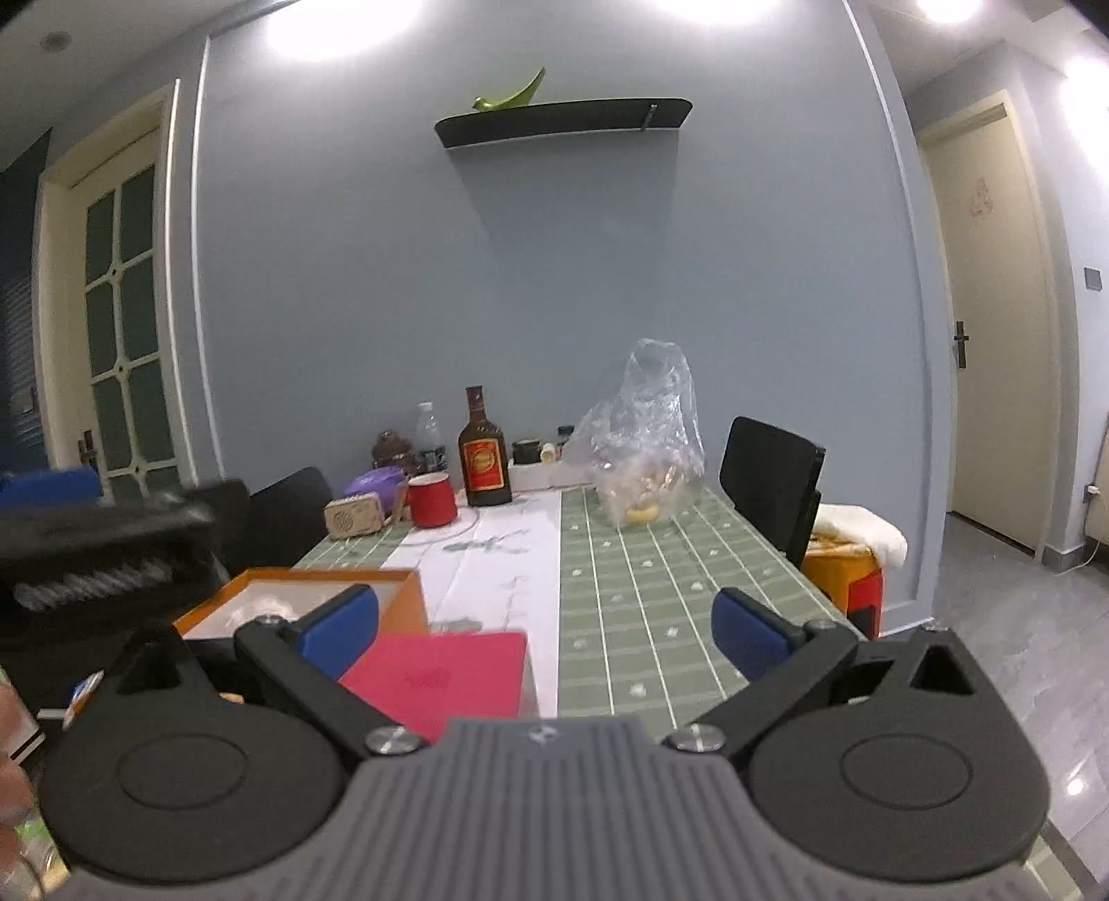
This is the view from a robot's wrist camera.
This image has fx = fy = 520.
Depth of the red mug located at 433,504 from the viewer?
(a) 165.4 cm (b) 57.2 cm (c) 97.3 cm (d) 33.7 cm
c
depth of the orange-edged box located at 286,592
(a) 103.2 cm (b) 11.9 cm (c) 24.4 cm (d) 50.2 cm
d
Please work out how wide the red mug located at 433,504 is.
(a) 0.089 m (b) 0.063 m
a
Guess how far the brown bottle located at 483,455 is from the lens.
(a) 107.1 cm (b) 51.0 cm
a
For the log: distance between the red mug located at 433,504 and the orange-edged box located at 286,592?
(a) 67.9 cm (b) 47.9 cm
b
